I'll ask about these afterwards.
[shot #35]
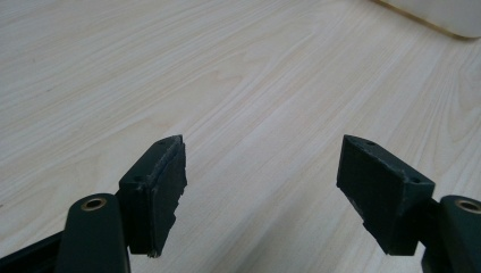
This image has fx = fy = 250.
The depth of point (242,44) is 258mm.
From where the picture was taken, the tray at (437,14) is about 279mm away.
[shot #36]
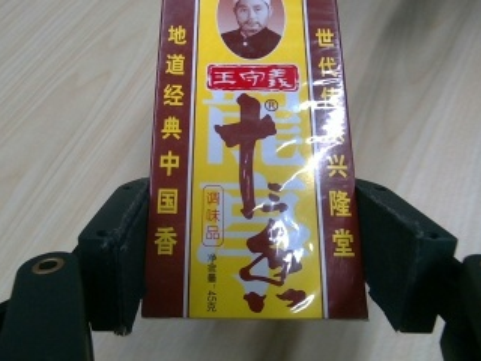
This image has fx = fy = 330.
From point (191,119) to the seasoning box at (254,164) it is 21mm.
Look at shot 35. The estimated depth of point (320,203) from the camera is 154mm.
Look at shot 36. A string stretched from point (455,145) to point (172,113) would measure 139mm.
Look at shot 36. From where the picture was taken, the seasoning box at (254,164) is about 84mm away.
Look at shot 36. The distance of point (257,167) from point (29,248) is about 134mm.
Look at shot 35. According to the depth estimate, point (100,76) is 220mm from the camera.
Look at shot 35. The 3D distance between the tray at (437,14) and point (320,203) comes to 281mm.
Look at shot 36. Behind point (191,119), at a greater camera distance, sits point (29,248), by 67mm.
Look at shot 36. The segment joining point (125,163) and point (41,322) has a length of 131mm.
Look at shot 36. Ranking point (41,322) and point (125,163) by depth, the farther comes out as point (125,163).
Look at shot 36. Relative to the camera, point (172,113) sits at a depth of 86mm.
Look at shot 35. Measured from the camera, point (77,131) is 183mm away.
